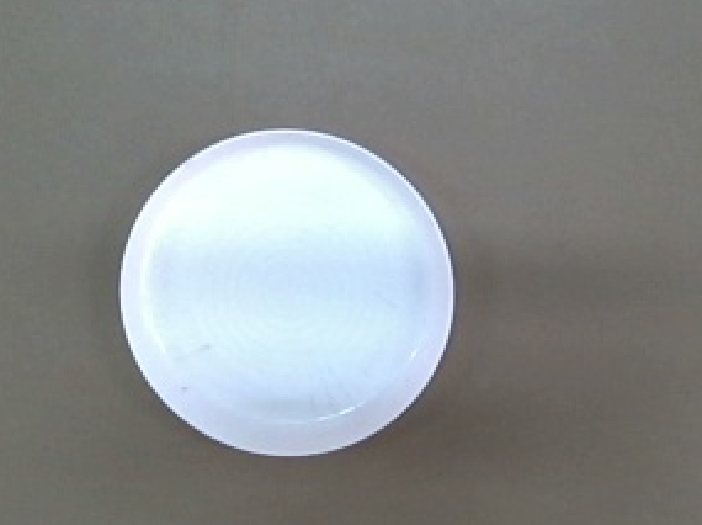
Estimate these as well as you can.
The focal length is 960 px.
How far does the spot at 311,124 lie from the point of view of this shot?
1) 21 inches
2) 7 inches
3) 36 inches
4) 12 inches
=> 1) 21 inches
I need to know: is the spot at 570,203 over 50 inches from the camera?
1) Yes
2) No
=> 2) No
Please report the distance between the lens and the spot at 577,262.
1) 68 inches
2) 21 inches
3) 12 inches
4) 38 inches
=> 2) 21 inches
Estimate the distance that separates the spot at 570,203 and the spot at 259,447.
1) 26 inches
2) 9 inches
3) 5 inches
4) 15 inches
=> 2) 9 inches
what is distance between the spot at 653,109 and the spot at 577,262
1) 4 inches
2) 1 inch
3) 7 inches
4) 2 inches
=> 1) 4 inches
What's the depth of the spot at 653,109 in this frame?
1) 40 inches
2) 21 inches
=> 2) 21 inches
